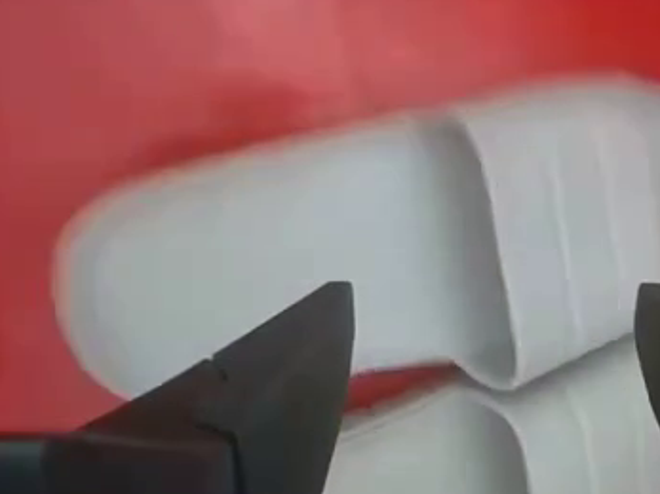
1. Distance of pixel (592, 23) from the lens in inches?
9.1
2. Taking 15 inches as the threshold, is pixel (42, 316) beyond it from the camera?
no
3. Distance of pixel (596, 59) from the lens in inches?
9.1
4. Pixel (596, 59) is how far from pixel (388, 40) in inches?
3.3
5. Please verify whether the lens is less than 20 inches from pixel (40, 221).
yes
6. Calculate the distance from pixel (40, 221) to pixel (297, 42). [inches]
4.2
